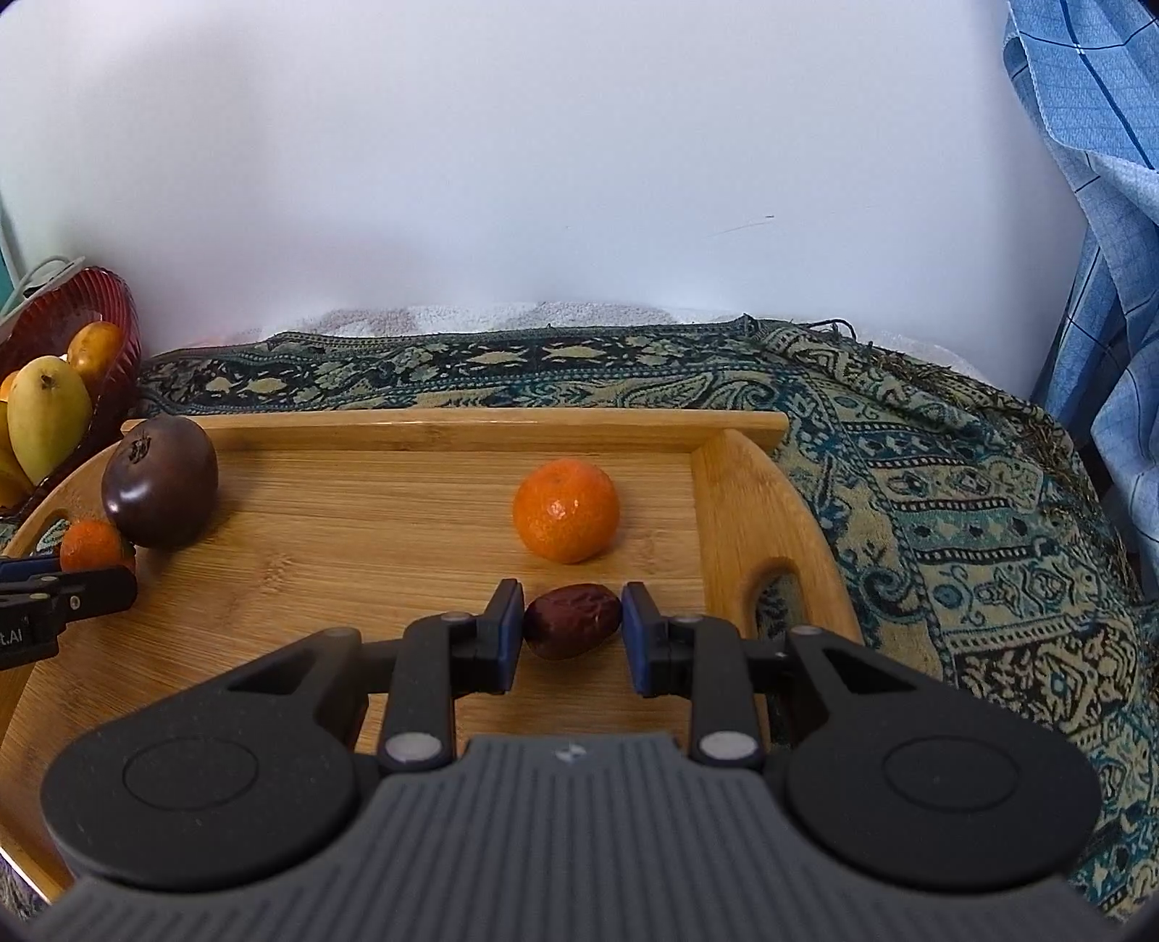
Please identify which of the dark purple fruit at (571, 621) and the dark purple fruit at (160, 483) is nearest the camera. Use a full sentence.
Comparing how far the dark purple fruit at (571, 621) and the dark purple fruit at (160, 483) are from the camera, the nearer is the dark purple fruit at (571, 621).

